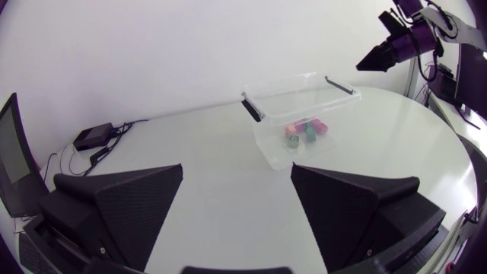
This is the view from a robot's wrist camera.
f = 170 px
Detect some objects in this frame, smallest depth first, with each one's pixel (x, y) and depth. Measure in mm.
1. clear plastic box: [300, 116]; 312 mm
2. pink block: [289, 129]; 342 mm
3. pink block: [300, 126]; 350 mm
4. pink block: [318, 126]; 375 mm
5. green block: [293, 140]; 382 mm
6. green block: [310, 135]; 387 mm
7. black power adapter: [99, 135]; 587 mm

